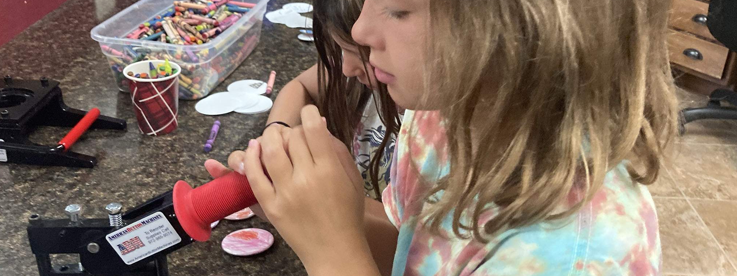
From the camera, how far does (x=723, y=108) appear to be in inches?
94.6

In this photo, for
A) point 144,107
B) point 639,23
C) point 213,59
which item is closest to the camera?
point 639,23

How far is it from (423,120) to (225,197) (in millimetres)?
299

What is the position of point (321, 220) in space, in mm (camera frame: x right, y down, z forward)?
(-43, 76, 606)

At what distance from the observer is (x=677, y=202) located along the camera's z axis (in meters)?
2.03

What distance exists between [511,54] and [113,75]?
888 millimetres

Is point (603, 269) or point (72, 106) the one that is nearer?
point (603, 269)

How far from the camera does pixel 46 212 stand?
2.59 ft

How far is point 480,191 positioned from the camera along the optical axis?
1.83 feet

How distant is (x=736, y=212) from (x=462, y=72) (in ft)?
5.97

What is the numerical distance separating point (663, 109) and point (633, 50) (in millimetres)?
119

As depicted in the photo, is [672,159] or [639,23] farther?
[672,159]

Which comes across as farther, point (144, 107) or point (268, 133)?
point (144, 107)

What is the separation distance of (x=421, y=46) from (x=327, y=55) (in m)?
0.50

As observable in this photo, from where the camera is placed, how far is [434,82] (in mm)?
537

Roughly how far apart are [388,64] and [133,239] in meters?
0.26

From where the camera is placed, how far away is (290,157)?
1.99 ft

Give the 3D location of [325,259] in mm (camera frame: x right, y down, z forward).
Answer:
(-40, 114, 615)

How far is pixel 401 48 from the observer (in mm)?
547

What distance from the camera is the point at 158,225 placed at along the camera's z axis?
547mm

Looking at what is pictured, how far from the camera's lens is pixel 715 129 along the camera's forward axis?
2.50 metres

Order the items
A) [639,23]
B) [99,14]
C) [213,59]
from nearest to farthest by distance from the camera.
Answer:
[639,23], [213,59], [99,14]

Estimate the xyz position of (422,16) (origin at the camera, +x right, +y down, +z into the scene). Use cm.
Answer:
(4, -10, 52)
